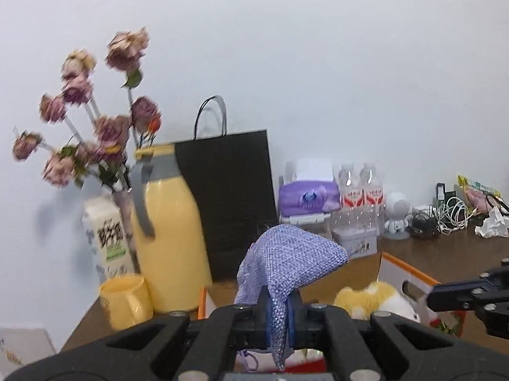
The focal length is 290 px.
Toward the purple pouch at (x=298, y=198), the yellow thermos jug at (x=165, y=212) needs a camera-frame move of 239 mm right, 35 mm up and 166 mm forward.
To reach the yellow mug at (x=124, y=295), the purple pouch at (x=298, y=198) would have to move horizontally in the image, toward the left.
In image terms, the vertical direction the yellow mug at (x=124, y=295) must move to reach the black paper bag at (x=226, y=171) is up.
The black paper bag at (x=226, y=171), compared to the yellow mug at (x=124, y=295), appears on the right side in the image.
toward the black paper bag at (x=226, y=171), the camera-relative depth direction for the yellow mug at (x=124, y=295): farther
